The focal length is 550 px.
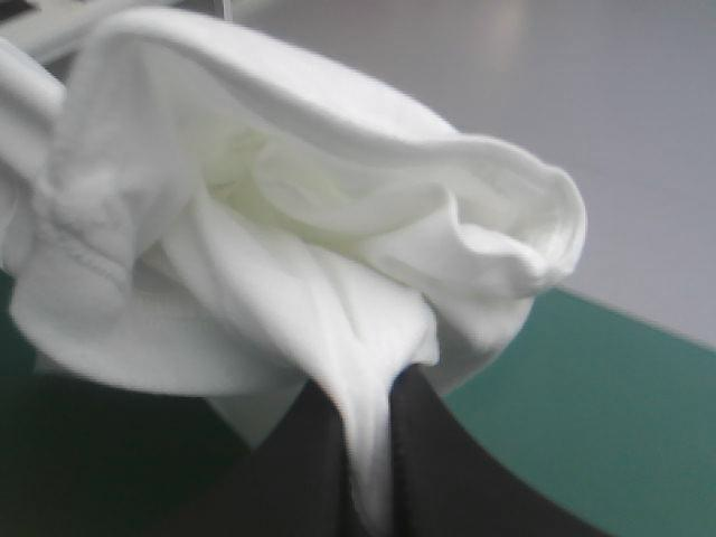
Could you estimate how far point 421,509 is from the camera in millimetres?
65

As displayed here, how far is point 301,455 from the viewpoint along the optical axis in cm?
7.8

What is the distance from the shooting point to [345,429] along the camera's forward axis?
8.8 centimetres

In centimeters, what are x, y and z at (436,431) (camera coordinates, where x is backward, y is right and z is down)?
(-8.4, 1.2, 2.9)

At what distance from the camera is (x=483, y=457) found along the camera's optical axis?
0.254 ft

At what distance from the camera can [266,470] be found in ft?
0.245

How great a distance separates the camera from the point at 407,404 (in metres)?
0.092

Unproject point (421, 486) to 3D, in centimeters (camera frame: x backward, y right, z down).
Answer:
(-7.0, 0.8, 3.1)

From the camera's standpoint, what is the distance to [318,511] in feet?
0.211

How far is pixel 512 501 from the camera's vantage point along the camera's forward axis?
66mm

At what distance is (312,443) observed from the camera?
0.081 metres
